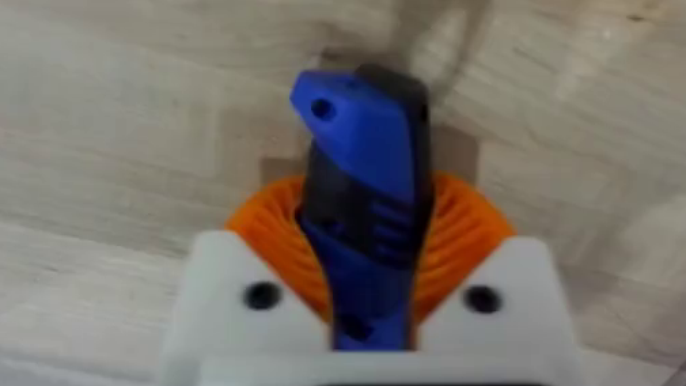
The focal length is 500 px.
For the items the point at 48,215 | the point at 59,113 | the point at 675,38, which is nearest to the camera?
the point at 675,38

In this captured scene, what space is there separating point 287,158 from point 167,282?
87 millimetres

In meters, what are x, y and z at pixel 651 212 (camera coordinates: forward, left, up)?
(0.209, -0.132, -0.008)

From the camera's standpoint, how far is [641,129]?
0.190m

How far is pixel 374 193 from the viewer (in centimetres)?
17.6

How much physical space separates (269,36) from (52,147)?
0.331 ft

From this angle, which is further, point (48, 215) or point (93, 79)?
point (48, 215)

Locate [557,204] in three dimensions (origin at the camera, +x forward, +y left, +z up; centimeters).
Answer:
(20.9, -9.1, -0.5)

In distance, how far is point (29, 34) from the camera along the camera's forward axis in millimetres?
180

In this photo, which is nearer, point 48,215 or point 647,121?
point 647,121

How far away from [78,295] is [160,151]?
9.2 cm

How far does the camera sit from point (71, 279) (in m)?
0.236

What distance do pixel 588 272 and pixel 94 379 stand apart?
9.99 inches

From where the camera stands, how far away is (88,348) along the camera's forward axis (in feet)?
0.847

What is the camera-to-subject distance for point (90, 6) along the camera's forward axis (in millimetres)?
174

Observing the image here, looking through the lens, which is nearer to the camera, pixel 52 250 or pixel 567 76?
pixel 567 76

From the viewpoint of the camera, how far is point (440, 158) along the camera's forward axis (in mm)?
199

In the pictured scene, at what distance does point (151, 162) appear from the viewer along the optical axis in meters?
0.204

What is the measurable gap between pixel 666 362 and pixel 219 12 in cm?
26.9

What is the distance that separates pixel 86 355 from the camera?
0.260 metres

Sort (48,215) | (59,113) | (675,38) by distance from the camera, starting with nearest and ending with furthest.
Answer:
(675,38) → (59,113) → (48,215)

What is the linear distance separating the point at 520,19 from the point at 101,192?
7.08 inches

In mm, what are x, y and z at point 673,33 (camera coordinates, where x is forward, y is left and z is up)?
(172, -119, 58)
